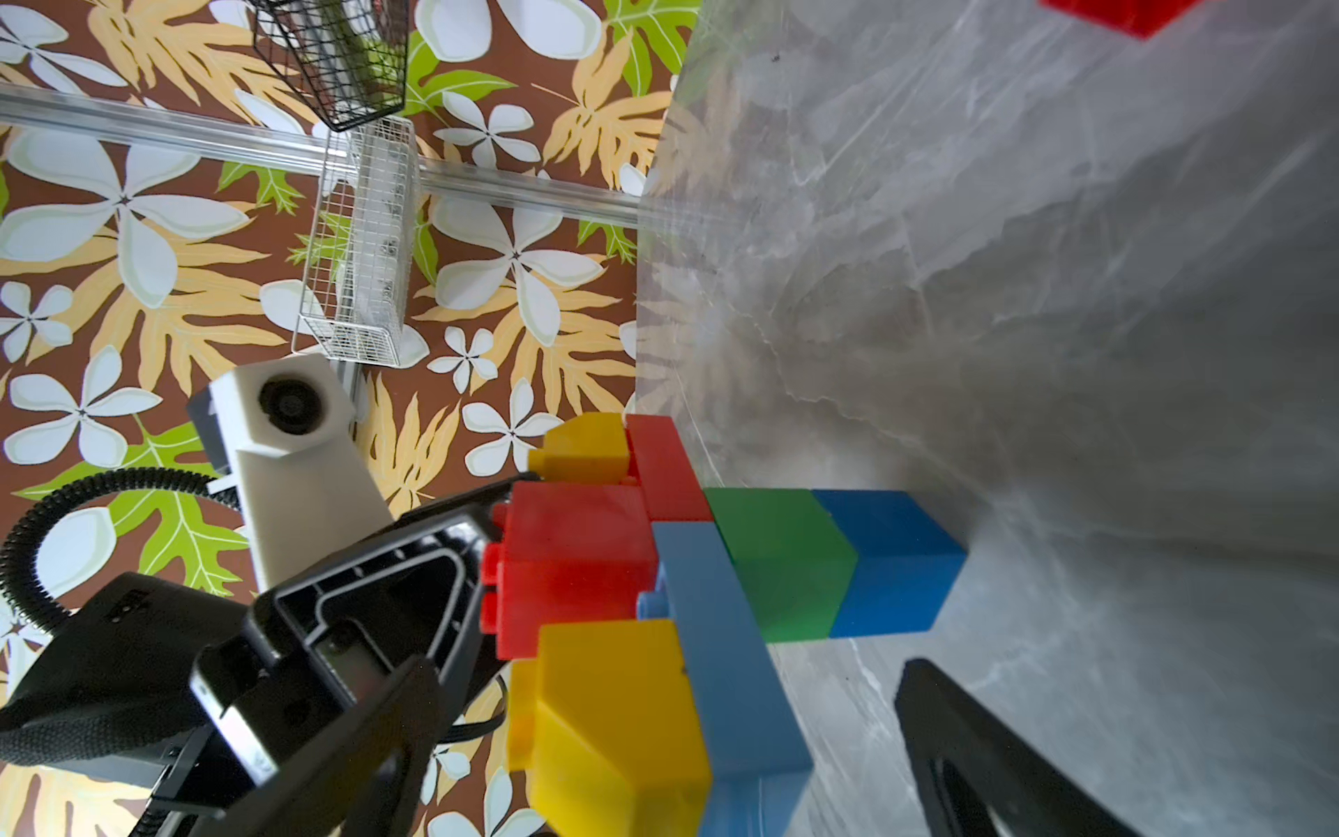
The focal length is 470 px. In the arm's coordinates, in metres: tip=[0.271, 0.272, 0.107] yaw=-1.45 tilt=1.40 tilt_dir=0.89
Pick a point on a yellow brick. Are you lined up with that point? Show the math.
Yellow brick: at (583, 455)
Going straight down, the gripper lands at: (670, 685)
Offset right in the picture ~ -0.057 m
Offset up in the picture ~ 0.057 m
Picture right, in the arm's axes = (cos(yaw), sin(yaw)) = (cos(-1.45), sin(-1.45)) = (0.121, -0.993)
Picture up, in the arm's axes = (-sin(yaw), cos(yaw)) = (0.993, 0.121)
Move = offset right * picture right + offset up * picture up = -0.057 * (0.121, -0.993) + 0.057 * (0.993, 0.121) = (0.050, 0.063) m
Goal = tip + move = (0.271, 0.272) + (0.050, 0.063) = (0.321, 0.335) m
Distance to move = sqrt(0.050**2 + 0.063**2) = 0.080 m
Lined up (within 0.02 m)? 0.080 >= 0.02, so no
